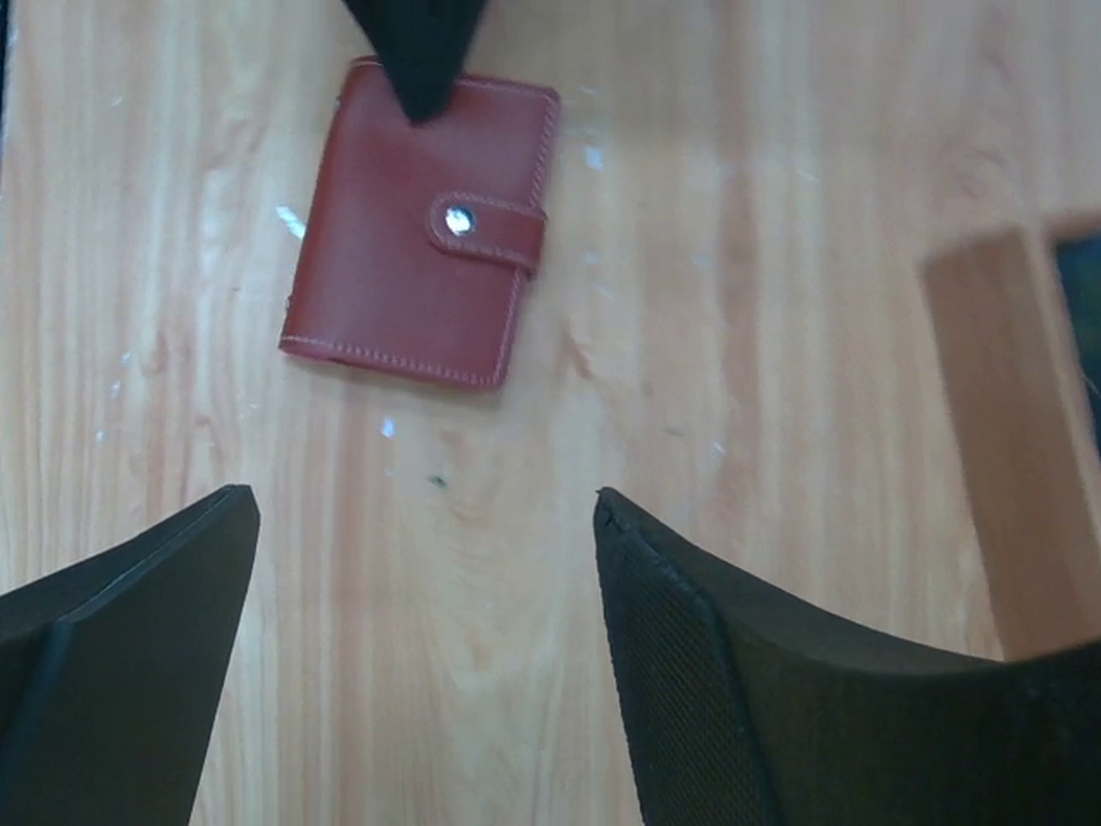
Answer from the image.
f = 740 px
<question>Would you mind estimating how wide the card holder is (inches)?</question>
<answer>3.1 inches</answer>
